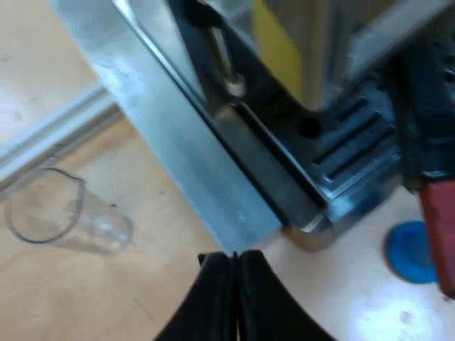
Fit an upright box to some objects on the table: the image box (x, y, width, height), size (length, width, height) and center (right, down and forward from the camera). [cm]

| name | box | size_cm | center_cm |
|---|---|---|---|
| clear plastic beaker | [5, 167, 127, 87] | [5.3, 5.1, 11.2] | [-11.7, 3.9, 34.9] |

